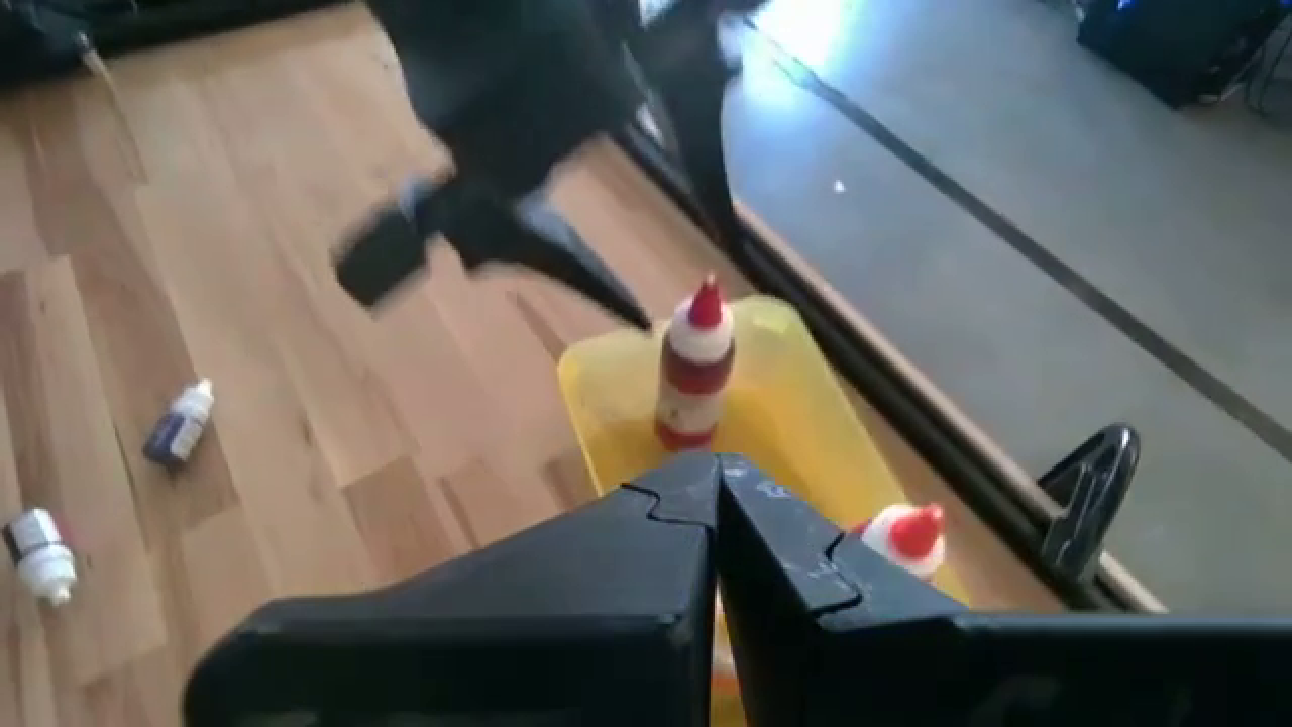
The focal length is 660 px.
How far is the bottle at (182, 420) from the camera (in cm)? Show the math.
True size ≈ 4.9 cm
Opposite edges: (160, 462), (206, 379)
Size in pixels = sqrt((206 - 160)^2 + (462 - 379)^2) = 95 px
Distance from the camera = focal length * true size / size in pixels = 660 * 4.9 / 95 = 34.0 cm
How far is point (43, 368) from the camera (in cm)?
36.9
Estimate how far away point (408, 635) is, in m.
0.035
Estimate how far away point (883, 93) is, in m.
2.085
